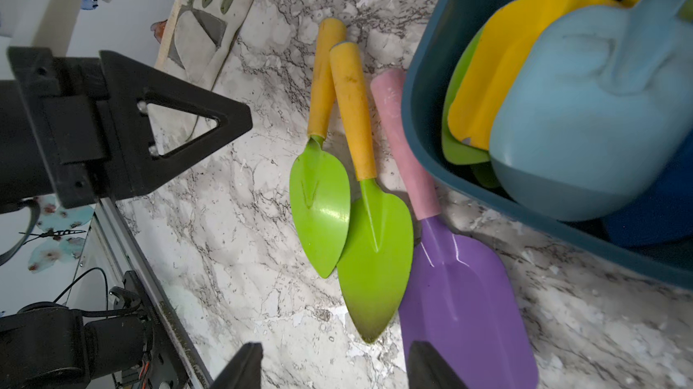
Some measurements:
Prompt: Horizontal and vertical move so the jaws point at the light blue scoop at <612, 91> (millimetres)? Return JSON. Positive means right and up.
Response: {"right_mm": 120, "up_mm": 75}

Prompt: Where's the green blade at <373, 266> relative to the claw, left or right? Return JSON.
Response: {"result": "right"}

Prompt: Left/right offset of the purple shovel at <459, 307> with respect to the end effector (millimetres)? Return JSON. Count right as positive.
Response: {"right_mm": 84}

Prompt: distance camera the light blue scoop at <612, 91>
Answer in millimetres. Return JSON.
Response: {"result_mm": 117}

Prompt: Estimate the camera's range to the green blade at <373, 266>. Answer in millimetres. Return JSON.
Response: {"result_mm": 213}

